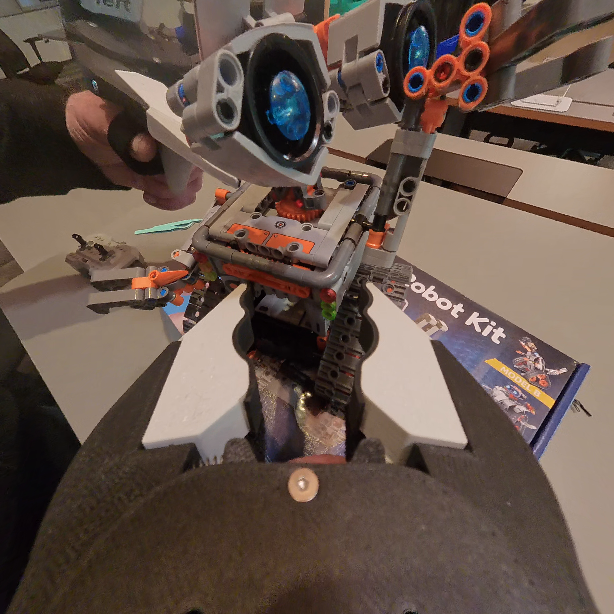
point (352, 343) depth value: 0.160 meters.
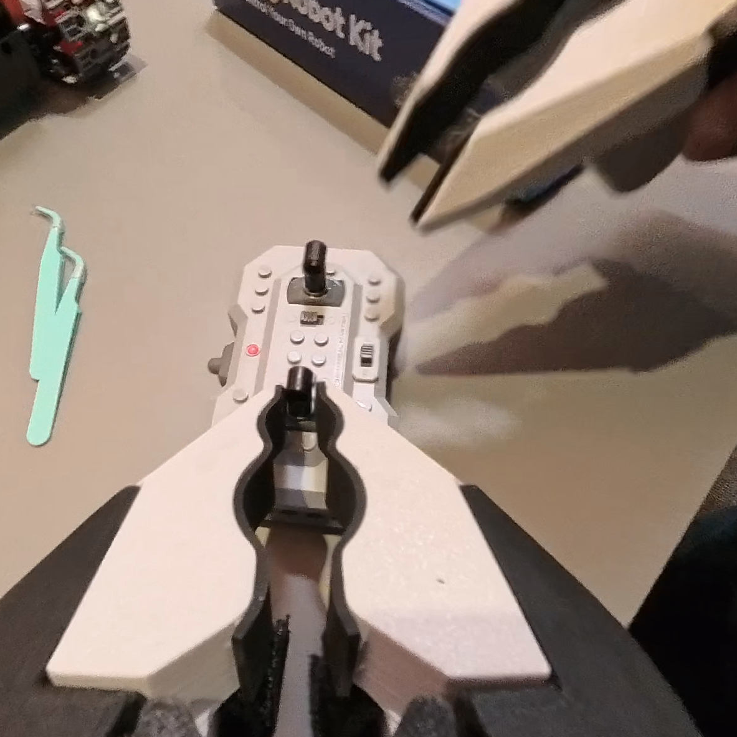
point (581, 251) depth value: 0.252 meters.
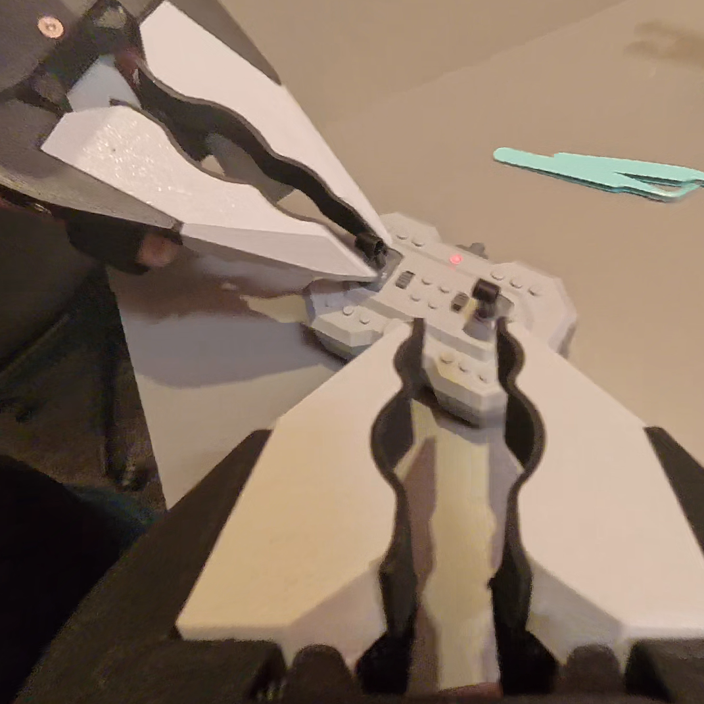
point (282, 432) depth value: 0.096 meters.
